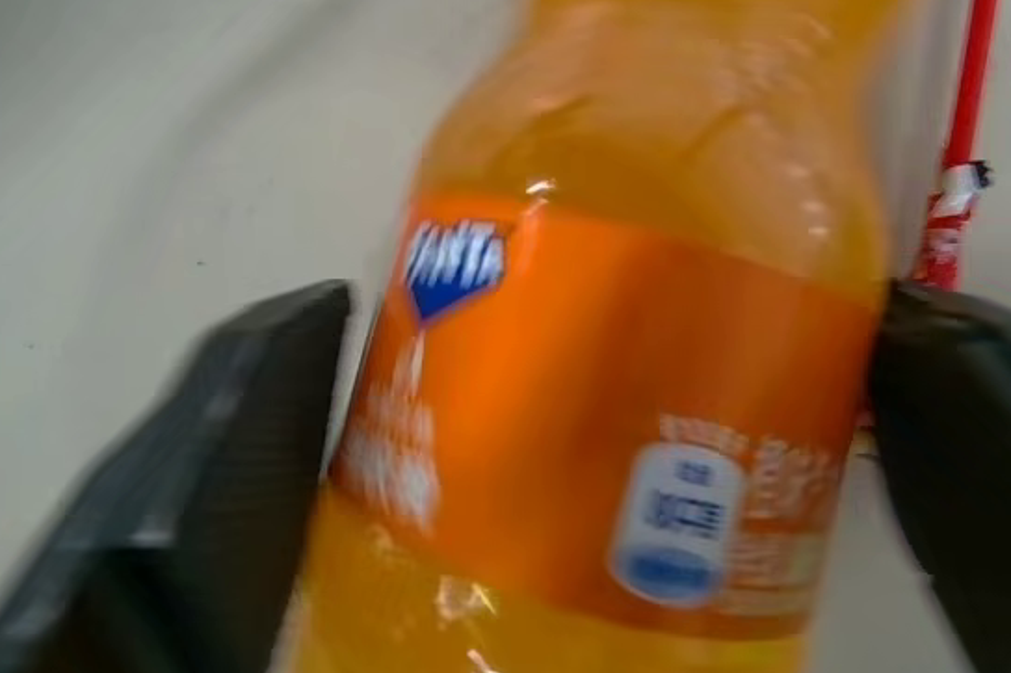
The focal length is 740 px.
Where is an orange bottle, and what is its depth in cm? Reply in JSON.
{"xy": [580, 489], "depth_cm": 6.9}
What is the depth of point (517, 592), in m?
0.068
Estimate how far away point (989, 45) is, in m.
0.105
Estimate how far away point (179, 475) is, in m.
0.061
